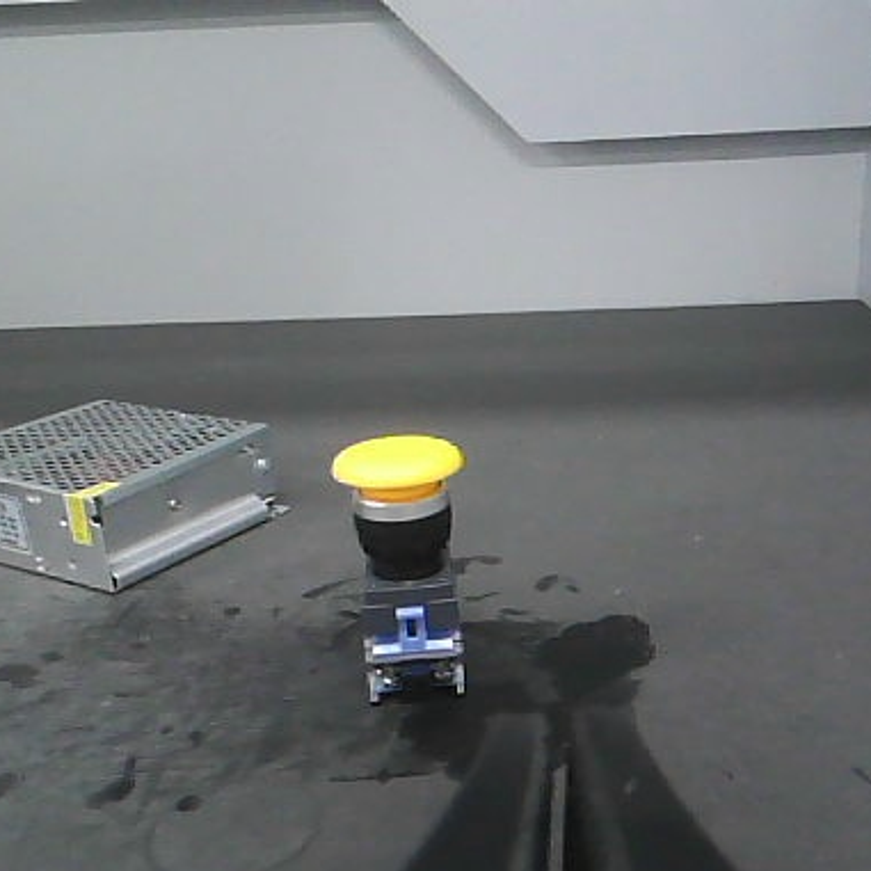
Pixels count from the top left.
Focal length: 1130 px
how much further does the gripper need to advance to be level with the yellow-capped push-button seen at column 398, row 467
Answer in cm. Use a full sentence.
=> The forward offset of the yellow-capped push-button seen at column 398, row 467 from the gripper's fingertips along the approach axis is 21.5 cm.
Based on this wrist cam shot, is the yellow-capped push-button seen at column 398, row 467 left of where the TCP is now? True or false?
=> true
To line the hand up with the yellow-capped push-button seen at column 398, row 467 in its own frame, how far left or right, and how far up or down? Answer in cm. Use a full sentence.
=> The sideways and vertical offset from the gripper's axis to the yellow-capped push-button seen at column 398, row 467 is 4.4 cm to the left and 3.6 cm down.
